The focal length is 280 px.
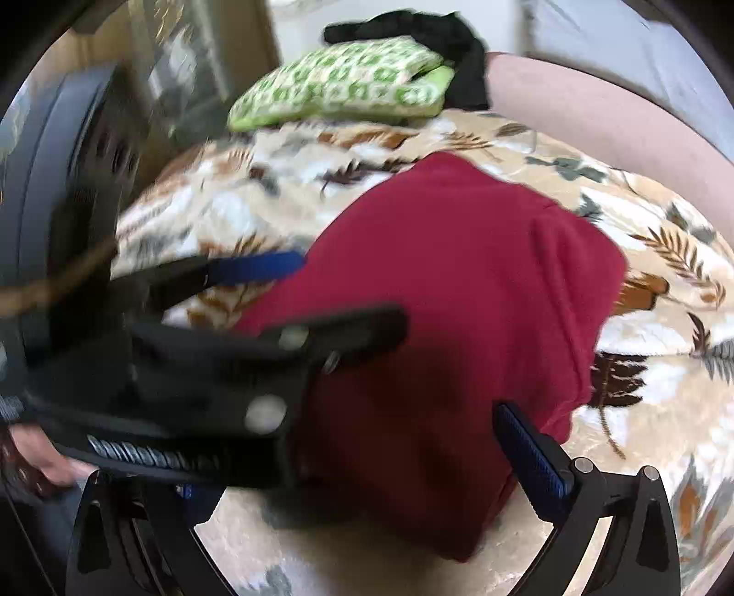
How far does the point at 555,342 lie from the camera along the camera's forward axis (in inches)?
3.99

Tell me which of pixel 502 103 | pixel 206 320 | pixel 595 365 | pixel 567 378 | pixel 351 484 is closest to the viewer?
pixel 567 378

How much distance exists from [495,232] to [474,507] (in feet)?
0.45

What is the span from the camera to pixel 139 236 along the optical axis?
1.035 ft

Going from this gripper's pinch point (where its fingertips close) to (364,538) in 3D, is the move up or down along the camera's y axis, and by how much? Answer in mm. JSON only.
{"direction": "down", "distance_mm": 63}

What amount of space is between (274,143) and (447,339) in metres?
0.55

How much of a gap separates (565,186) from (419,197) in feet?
0.81

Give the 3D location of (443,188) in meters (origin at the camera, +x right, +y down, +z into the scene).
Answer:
(0.054, -0.099, 0.183)

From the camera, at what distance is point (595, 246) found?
129 mm

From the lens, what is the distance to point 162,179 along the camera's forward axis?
1.667ft

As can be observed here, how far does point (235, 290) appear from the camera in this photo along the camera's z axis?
21.0 cm

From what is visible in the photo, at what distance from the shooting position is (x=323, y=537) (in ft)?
0.35

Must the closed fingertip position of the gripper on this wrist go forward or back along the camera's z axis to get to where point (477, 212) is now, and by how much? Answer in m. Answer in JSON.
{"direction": "forward", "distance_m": 0.024}

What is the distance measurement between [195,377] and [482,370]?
0.347 ft

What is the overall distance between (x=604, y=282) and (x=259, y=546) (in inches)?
9.05

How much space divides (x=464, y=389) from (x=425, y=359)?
2.1 centimetres

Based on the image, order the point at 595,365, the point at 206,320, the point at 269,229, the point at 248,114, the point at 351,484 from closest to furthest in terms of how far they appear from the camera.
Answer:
the point at 351,484 → the point at 595,365 → the point at 206,320 → the point at 269,229 → the point at 248,114

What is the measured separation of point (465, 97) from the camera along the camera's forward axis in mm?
382

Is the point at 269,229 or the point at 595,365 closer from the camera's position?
the point at 595,365

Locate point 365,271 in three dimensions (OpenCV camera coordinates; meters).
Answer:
(-0.002, -0.029, 0.150)

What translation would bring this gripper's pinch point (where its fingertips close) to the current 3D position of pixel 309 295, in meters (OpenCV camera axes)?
(-0.033, -0.053, 0.022)

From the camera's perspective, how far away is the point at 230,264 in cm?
14.2

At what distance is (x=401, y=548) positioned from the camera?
0.10 m

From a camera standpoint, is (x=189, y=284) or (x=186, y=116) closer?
(x=189, y=284)

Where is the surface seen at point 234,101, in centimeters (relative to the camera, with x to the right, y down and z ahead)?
(-53.6, -89.5, 76.6)

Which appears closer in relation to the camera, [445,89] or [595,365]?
[595,365]

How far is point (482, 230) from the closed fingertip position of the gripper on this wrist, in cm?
11.1
